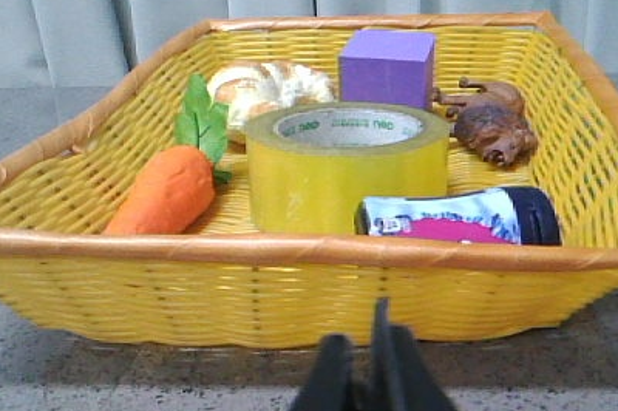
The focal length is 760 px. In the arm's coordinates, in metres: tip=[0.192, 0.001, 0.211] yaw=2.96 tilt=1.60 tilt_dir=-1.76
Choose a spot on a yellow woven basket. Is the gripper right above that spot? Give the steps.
Yellow woven basket: at (329, 291)
Going straight down, the gripper lands: below the image
Gap right in the image: about -0.016 m
Gap up in the image: about 0.144 m
Image right, in the arm's axes = (cos(yaw), sin(yaw)) = (cos(2.96), sin(2.96)) = (-0.984, 0.181)
Image up, in the arm's axes = (-sin(yaw), cos(yaw)) = (-0.181, -0.984)
Move = gap right * image right + gap up * image up = -0.016 * (-0.984, 0.181) + 0.144 * (-0.181, -0.984) = (-0.010, -0.145) m
New position = tip + move = (0.192, 0.001) + (-0.010, -0.145) = (0.182, -0.144) m
Length of the move = sqrt((-0.010)^2 + (-0.145)^2) = 0.145 m
Lined up (within 0.02 m)? 0.145 >= 0.02, so no
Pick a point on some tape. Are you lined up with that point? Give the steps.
Tape: at (319, 156)
Going straight down, the gripper lands: below the image
Gap right in the image: about -0.023 m
Gap up in the image: about 0.249 m
Image right, in the arm's axes = (cos(yaw), sin(yaw)) = (cos(2.96), sin(2.96)) = (-0.984, 0.181)
Image up, in the arm's axes = (-sin(yaw), cos(yaw)) = (-0.181, -0.984)
Move = gap right * image right + gap up * image up = -0.023 * (-0.984, 0.181) + 0.249 * (-0.181, -0.984) = (-0.022, -0.249) m
New position = tip + move = (0.192, 0.001) + (-0.022, -0.249) = (0.170, -0.248) m
Length of the move = sqrt((-0.022)^2 + (-0.249)^2) = 0.250 m
Lined up (within 0.02 m)? 0.250 >= 0.02, so no
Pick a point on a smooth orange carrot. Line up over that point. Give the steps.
Smooth orange carrot: at (170, 192)
Going straight down, the gripper lands: below the image
Gap right in the image: about -0.103 m
Gap up in the image: about 0.269 m
Image right, in the arm's axes = (cos(yaw), sin(yaw)) = (cos(2.96), sin(2.96)) = (-0.984, 0.181)
Image up, in the arm's axes = (-sin(yaw), cos(yaw)) = (-0.181, -0.984)
Move = gap right * image right + gap up * image up = -0.103 * (-0.984, 0.181) + 0.269 * (-0.181, -0.984) = (0.053, -0.283) m
New position = tip + move = (0.192, 0.001) + (0.053, -0.283) = (0.245, -0.282) m
Length of the move = sqrt(0.053^2 + (-0.283)^2) = 0.288 m
Lined up before moving (within 0.02 m)? 0.288 >= 0.02, so no
